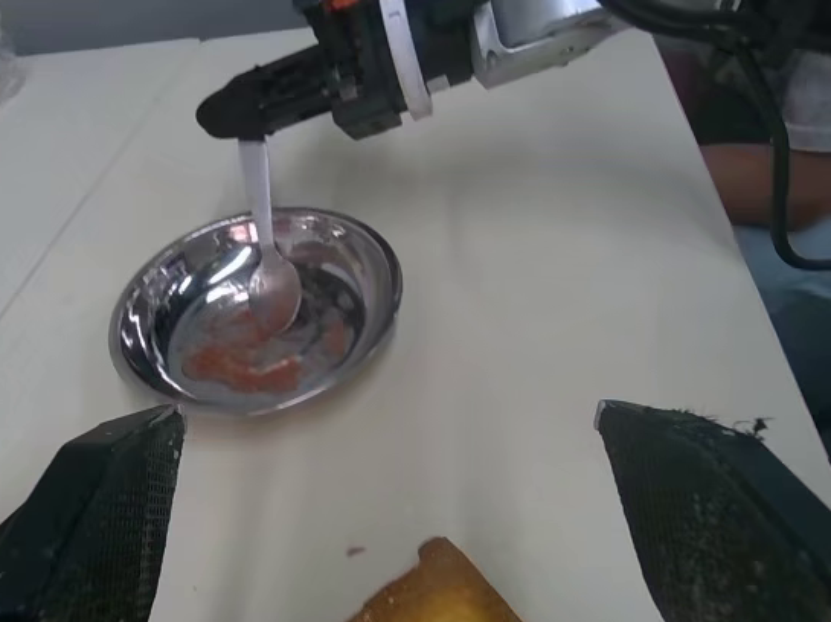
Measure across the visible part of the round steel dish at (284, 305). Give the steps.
True size ~ 13.9 cm
Edge pixels: (112, 355), (400, 272)
Apparent size = sqrt((400 - 112)**2 + (355 - 272)**2) = 300 px
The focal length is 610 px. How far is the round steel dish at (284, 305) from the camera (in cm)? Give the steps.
Distance from the camera = focal length * true size / apparent size = 610 * 13.9 / 300 = 28.3 cm
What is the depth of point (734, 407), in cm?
23.4
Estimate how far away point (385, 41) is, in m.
0.26
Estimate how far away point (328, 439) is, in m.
0.25
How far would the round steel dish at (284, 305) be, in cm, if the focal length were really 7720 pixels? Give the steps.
Distance from the camera = focal length * true size / apparent size = 7720 * 13.9 / 300 = 357.7 cm
